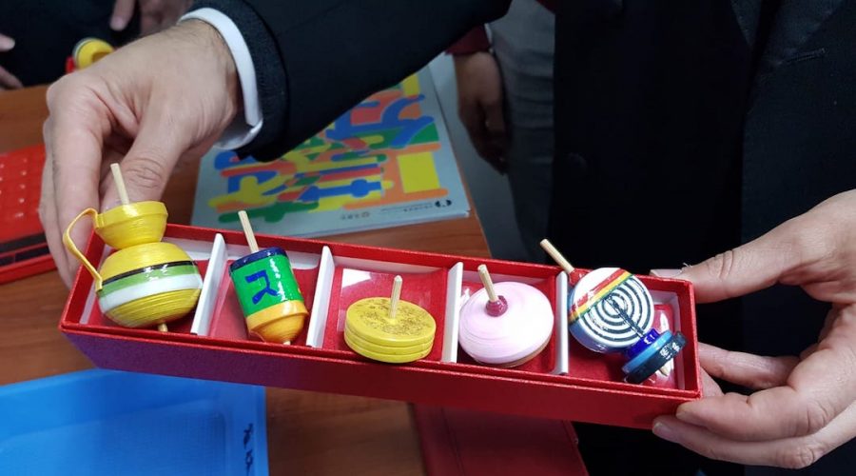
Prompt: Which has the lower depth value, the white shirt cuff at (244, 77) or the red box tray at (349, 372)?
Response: The red box tray.

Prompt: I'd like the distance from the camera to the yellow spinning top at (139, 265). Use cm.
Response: Approx. 34.4 centimetres.

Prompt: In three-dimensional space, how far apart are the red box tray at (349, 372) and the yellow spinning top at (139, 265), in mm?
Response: Approx. 94 millimetres.

